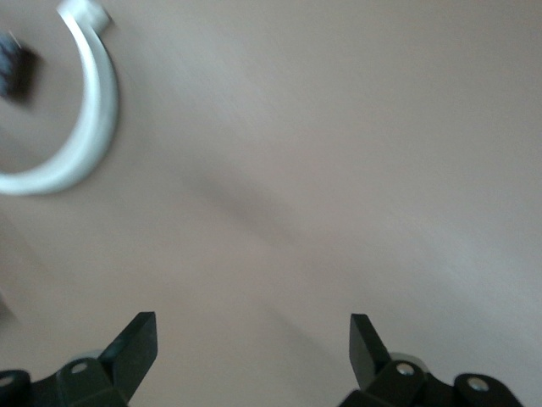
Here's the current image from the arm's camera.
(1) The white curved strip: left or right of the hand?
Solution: For the white curved strip, it's left.
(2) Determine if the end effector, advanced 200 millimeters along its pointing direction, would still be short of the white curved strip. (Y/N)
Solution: N
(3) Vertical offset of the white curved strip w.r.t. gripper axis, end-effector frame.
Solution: It's 202 millimeters up.
